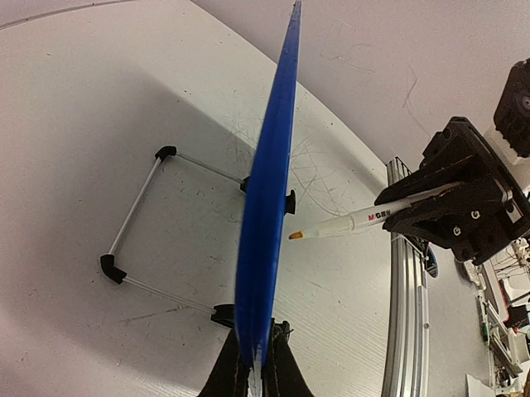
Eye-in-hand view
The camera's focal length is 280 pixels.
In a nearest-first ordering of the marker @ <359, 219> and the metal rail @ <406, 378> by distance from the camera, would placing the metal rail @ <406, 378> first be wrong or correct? Wrong
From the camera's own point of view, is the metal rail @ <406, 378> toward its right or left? Right
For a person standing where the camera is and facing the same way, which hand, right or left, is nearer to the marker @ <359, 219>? Right
